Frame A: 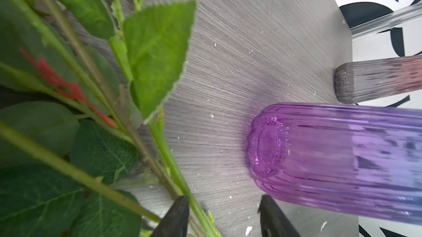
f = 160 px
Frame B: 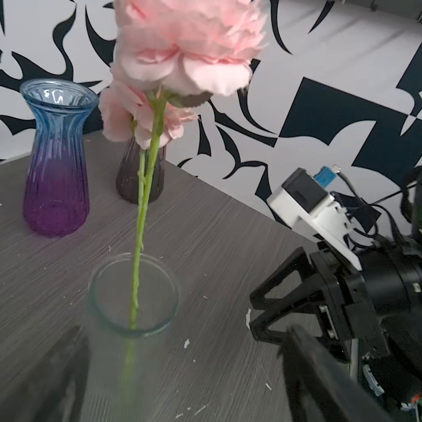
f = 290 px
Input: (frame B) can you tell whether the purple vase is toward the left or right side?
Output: left
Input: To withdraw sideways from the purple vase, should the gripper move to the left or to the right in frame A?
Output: left
